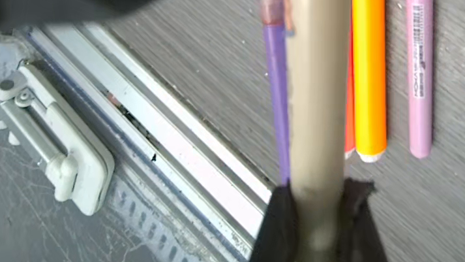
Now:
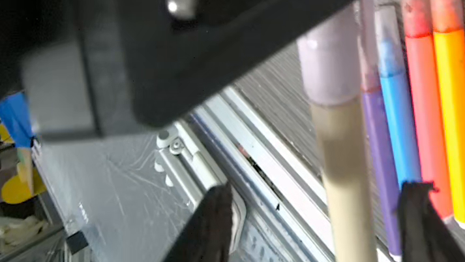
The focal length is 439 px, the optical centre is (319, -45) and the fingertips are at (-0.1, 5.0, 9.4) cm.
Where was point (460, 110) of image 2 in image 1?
[372, 40]
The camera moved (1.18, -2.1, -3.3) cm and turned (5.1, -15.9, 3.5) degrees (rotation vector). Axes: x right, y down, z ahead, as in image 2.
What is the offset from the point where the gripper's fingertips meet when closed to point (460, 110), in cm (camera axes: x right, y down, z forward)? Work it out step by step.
Match in image 1: (372, 40)
Lens distortion: small
Corrected for the turn = (372, 40) rotated by (-5.1, 15.9, -3.5) degrees = (513, 82)
Shift in x = 513 - 460 = 53 px
Pixels from centre = 513 - 319 = 194 px
Depth = (focal length * move right - pixels from centre * move ahead) / shift = (439 * 1.18 - 194 * (-3.3)) / 53 = (518.02 - (-640.2)) / 53 = 1158.22 / 53 = 21.9 cm
Right of the camera ~ 7.1 cm
Down from the camera ~ 7.2 cm
Offset = (right, down, depth) - fingertips = (7.1, 7.2, 21.9) - (-0.1, 5.0, 9.4) = (7.2, 2.2, 12.5) cm
Would closing now pinch that exact spot? no
